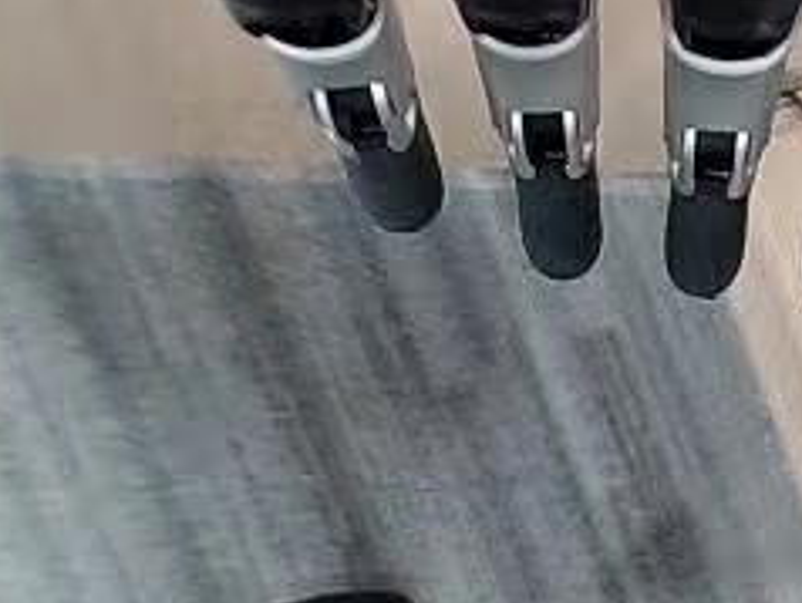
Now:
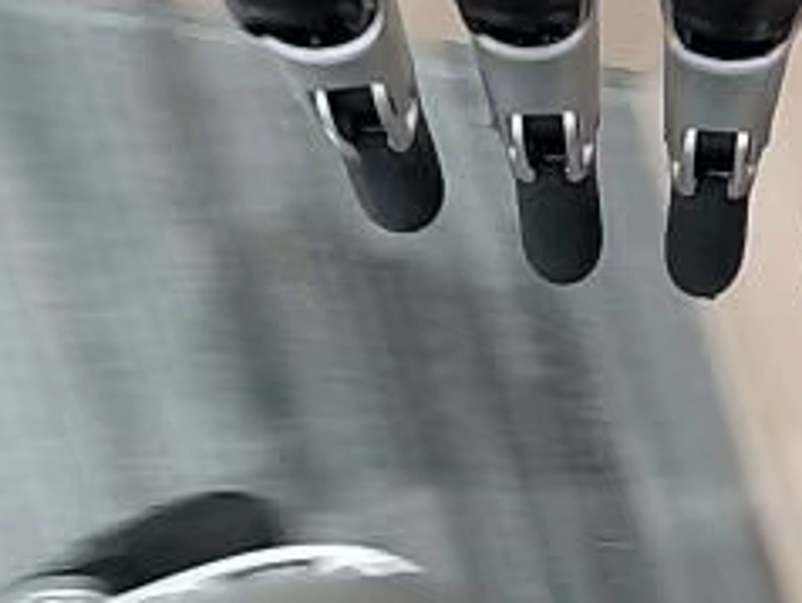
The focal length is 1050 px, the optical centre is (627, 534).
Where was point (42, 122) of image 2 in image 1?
[94, 293]
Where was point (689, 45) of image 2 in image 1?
on the gripper
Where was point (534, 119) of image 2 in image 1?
on the gripper
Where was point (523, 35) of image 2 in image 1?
on the gripper
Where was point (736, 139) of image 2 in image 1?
on the gripper
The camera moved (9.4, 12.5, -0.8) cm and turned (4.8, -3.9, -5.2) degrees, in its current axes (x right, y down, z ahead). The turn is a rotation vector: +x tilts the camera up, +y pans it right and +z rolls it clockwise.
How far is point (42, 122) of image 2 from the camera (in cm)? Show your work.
In image 1: (94, 293)
Lens distortion: small
With the camera's turn undone = (94, 293) rotated by (-4.8, 3.9, 5.2) degrees = (208, 348)
Shift in y = 348 - 122 = 226 px
Pixels from centre = 348 - 534 = -186 px
Depth = (focal length * move down - pixels from centre * move ahead) / shift = (1050 * 12.5 - (-186) * (-0.8)) / 226 = (13125 - 148.8) / 226 = 12976.2 / 226 = 57.4 cm
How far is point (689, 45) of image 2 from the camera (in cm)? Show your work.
In image 1: it moves with the camera, so can't triangulate
Estimated depth ≈ 13.7 cm
